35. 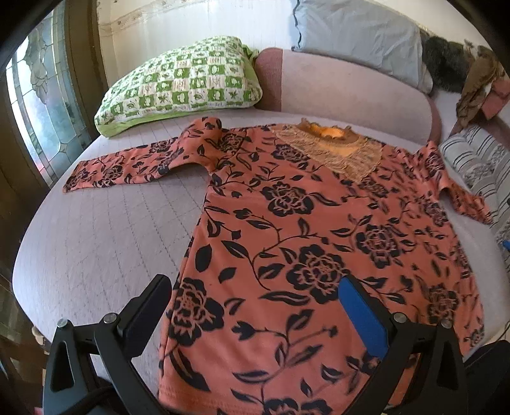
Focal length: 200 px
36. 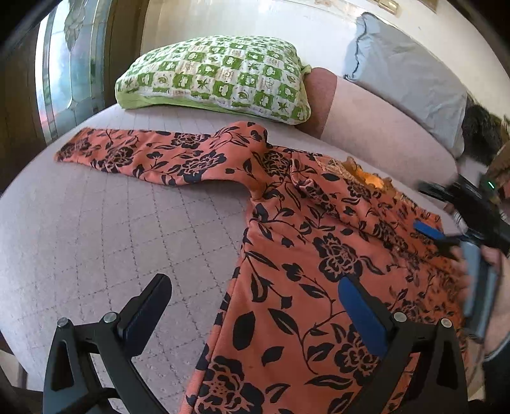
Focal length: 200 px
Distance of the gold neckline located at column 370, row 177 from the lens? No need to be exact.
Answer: approx. 40 cm
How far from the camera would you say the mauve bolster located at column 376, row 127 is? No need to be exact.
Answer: approx. 49 cm
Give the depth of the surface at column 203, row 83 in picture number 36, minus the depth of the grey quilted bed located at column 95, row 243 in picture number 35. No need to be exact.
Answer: 13 cm
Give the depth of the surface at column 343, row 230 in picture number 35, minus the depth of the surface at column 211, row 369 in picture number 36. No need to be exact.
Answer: 14 cm
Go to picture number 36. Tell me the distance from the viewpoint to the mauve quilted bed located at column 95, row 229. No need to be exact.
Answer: approx. 17 cm
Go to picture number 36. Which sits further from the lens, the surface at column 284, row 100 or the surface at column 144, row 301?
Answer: the surface at column 284, row 100
